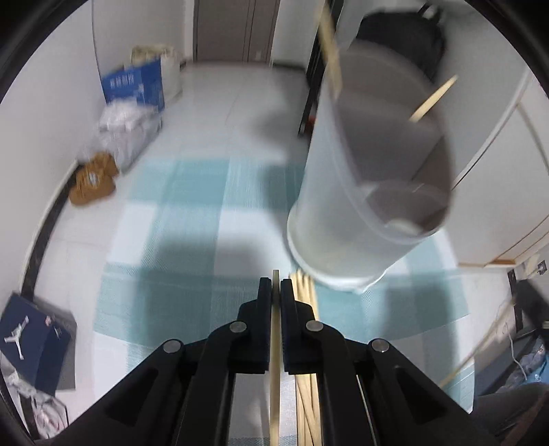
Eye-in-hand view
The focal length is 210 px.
How far is the spot at (296,414) from the spot at (357,104)? Use meters.
about 0.236 m
The spot at (333,268) — depth? Use meters.
about 0.168 m
Tell me how far into the scene the spot at (438,227) sits, measured from the camera. Use meters.
about 0.114 m
